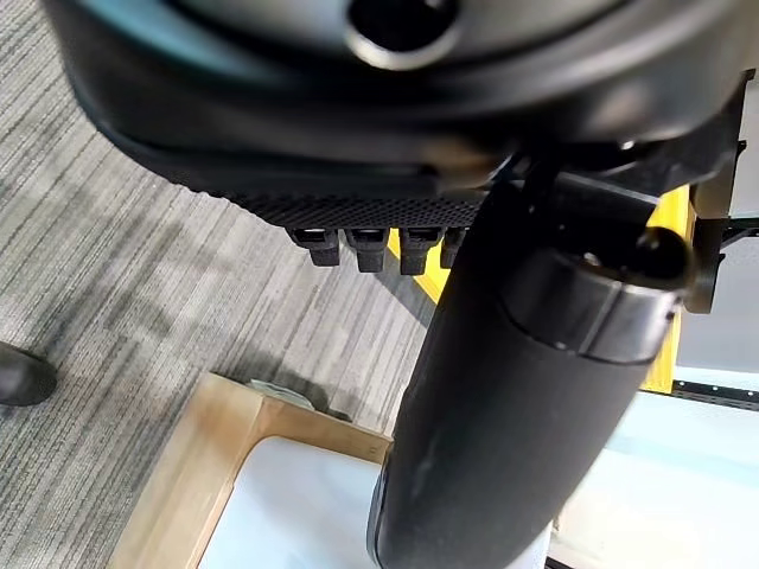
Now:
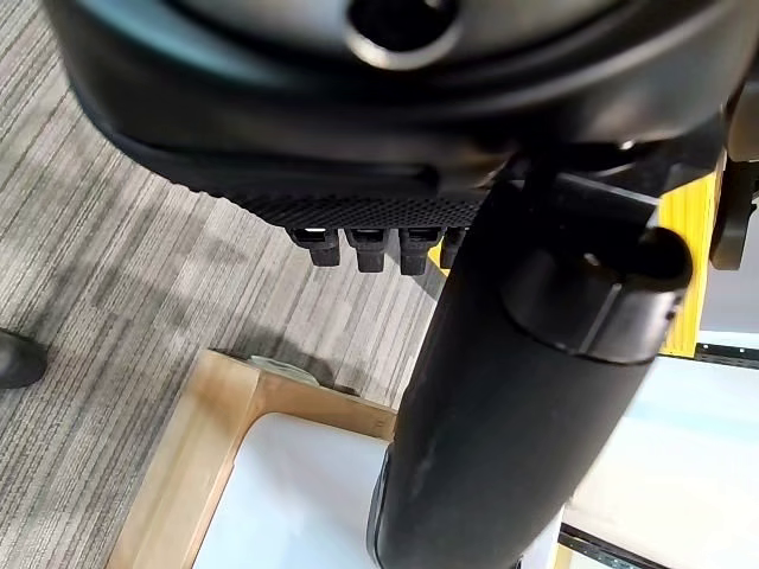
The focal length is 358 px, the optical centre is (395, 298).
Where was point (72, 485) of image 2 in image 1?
[69, 504]
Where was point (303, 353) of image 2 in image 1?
[300, 378]
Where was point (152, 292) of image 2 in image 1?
[161, 316]
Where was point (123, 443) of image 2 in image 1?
[122, 463]
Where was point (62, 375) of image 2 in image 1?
[69, 394]
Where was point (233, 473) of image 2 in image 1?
[232, 495]
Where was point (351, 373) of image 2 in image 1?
[345, 399]
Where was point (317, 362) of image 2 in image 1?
[313, 387]
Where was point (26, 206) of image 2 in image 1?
[51, 233]
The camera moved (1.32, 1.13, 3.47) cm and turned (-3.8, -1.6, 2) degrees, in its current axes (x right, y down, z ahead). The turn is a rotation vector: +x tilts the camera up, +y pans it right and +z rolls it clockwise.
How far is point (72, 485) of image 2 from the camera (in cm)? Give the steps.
In image 1: (69, 504)
Lens distortion: small
With the camera's turn undone = (69, 504) rotated by (3.8, 1.6, -2) degrees = (104, 479)
Parallax in x = 104 − 72 = 32 px
Pixels from centre = 104 − 395 = -291 px
Depth = (focal length × move right − pixels from centre × move ahead) / parallax = (358 × 1.32 − (-291) × 3.47) / 32 = (472.56 − (-1009.77)) / 32 = 1482.33 / 32 = 46.3 cm
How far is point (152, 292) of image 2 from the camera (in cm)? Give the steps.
In image 1: (161, 316)
Lens distortion: small
With the camera's turn undone = (161, 316) rotated by (3.8, 1.6, -2) degrees = (176, 300)
Parallax in x = 176 − 152 = 24 px
Pixels from centre = 176 − 395 = -219 px
Depth = (focal length × move right − pixels from centre × move ahead) / parallax = (358 × 1.32 − (-219) × 3.47) / 24 = (472.56 − (-759.93)) / 24 = 1232.49 / 24 = 51.4 cm
